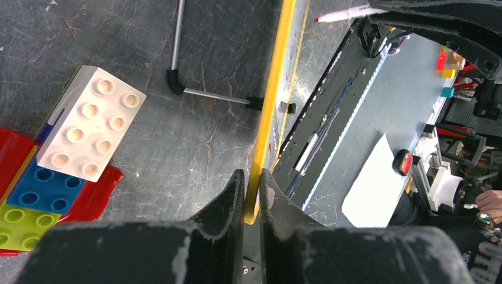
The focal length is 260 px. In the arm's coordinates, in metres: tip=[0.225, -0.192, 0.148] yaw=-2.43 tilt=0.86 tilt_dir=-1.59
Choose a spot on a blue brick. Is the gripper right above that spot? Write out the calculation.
Blue brick: at (46, 190)
Going straight down, the gripper lands at: (165, 130)
Error right in the image ≈ -0.098 m
Error up in the image ≈ -0.013 m
Image right, in the arm's axes = (cos(yaw), sin(yaw)) = (cos(-2.43), sin(-2.43)) = (-0.757, -0.653)
Image up, in the arm's axes = (-sin(yaw), cos(yaw)) = (0.653, -0.757)
Move = error right * image right + error up * image up = -0.098 * (-0.757, -0.653) + (-0.013) * (0.653, -0.757) = (0.066, 0.074) m
New position = tip + move = (0.225, -0.192) + (0.066, 0.074) = (0.291, -0.118) m
Distance to move = sqrt(0.066^2 + 0.074^2) = 0.099 m
Lined up (within 0.02 m)? 0.099 >= 0.02, so no
